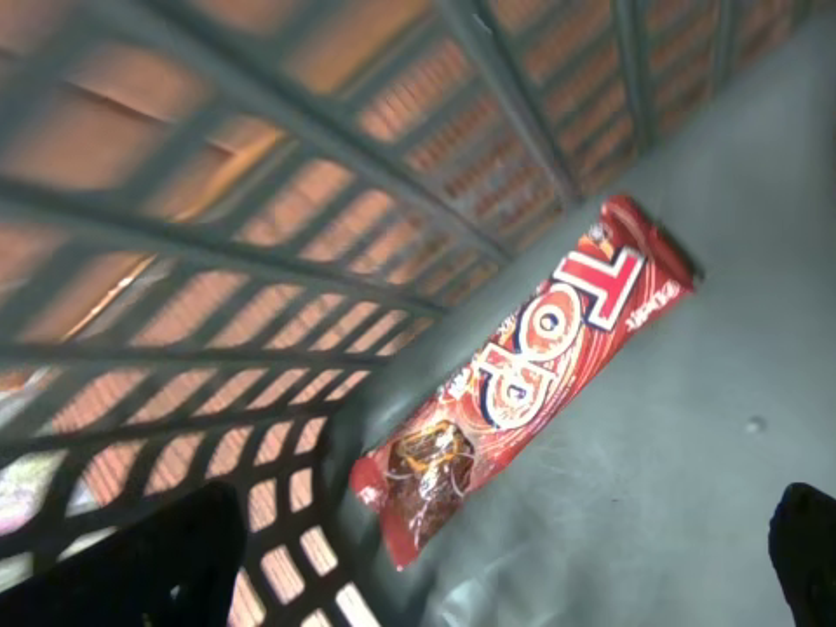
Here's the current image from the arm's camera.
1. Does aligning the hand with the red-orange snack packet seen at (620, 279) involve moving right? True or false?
true
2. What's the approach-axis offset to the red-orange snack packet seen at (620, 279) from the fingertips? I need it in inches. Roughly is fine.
5 inches
